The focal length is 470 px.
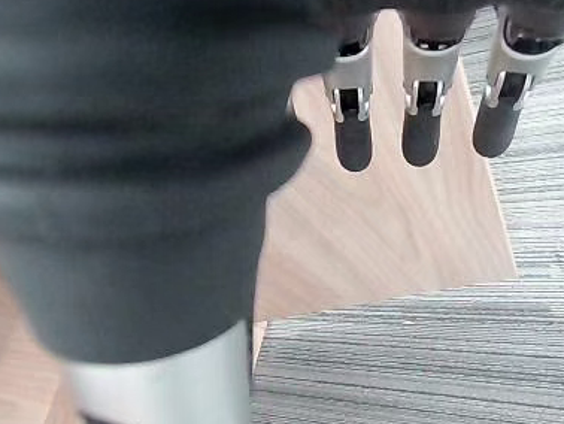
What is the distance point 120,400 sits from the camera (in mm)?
62

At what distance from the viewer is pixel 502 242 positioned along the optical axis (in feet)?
1.738

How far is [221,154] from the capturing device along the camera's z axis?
5.6 cm

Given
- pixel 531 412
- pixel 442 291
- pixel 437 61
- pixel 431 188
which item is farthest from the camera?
pixel 442 291

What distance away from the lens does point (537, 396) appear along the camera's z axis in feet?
1.717

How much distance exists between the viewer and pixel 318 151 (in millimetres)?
399

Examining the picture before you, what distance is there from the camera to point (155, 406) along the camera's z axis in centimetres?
6.3

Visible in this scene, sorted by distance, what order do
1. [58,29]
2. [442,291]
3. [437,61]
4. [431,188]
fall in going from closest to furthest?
[58,29]
[437,61]
[431,188]
[442,291]

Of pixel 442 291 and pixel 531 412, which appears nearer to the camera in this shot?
pixel 531 412

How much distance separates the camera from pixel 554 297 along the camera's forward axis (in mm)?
580

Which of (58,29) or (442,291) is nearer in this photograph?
(58,29)

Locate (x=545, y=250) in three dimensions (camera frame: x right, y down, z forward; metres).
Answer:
(0.362, 0.051, 0.622)

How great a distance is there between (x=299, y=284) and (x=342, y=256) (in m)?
0.105

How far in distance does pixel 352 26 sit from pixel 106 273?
0.092 meters

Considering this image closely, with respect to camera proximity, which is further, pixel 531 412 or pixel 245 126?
pixel 531 412

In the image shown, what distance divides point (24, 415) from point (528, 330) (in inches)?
23.48

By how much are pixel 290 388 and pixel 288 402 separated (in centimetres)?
2.1

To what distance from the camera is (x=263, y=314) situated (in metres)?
0.755

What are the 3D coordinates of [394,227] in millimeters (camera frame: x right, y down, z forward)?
(122, 17, 505)

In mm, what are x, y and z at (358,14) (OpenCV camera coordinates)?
(13, -32, 82)

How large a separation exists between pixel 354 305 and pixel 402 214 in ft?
0.921

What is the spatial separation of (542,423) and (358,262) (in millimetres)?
292

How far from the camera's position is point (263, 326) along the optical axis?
78.4cm
